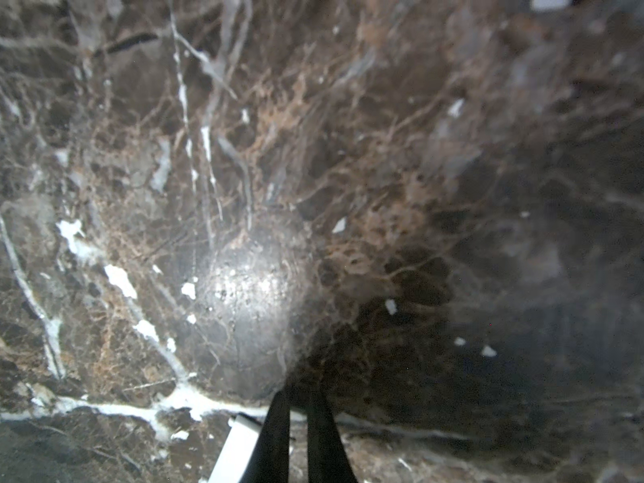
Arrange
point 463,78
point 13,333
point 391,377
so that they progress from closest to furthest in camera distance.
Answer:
point 463,78, point 391,377, point 13,333

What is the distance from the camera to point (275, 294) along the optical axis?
0.086 meters

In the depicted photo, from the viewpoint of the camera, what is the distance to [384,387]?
9.0cm

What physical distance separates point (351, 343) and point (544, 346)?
5.2 centimetres

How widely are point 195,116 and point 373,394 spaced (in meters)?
0.098

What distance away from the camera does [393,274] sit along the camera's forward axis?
8.0 centimetres

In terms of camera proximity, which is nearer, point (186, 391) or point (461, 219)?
point (461, 219)

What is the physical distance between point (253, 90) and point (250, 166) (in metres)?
0.018

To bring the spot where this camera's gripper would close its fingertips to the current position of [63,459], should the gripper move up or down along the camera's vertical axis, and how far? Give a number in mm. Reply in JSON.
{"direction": "down", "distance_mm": 56}

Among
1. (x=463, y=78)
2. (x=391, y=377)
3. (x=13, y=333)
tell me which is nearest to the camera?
(x=463, y=78)

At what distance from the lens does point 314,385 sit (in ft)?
0.306

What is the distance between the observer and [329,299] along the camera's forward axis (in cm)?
8.4

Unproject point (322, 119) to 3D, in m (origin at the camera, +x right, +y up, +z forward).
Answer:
(0.000, 0.029, 0.071)

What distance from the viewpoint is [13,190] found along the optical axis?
89mm

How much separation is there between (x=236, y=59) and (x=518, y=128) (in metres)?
0.070

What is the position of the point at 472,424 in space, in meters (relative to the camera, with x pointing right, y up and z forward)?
(0.047, -0.054, 0.089)

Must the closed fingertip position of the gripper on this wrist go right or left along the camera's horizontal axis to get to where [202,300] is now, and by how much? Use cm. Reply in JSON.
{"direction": "left", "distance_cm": 3.3}

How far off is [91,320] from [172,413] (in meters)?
0.049

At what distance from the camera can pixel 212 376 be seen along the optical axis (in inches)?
3.89

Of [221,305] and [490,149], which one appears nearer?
[490,149]

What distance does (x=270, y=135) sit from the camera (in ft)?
0.243

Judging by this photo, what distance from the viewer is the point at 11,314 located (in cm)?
10.6

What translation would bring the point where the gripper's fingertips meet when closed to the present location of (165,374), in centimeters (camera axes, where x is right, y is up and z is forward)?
(-5.4, 0.3, 0.9)

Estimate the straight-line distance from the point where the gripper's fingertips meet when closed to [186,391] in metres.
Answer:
0.047

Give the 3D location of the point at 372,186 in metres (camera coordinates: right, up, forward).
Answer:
(0.013, 0.013, 0.074)

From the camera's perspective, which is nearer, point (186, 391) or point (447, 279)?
point (447, 279)

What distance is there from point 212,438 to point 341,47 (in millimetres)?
137
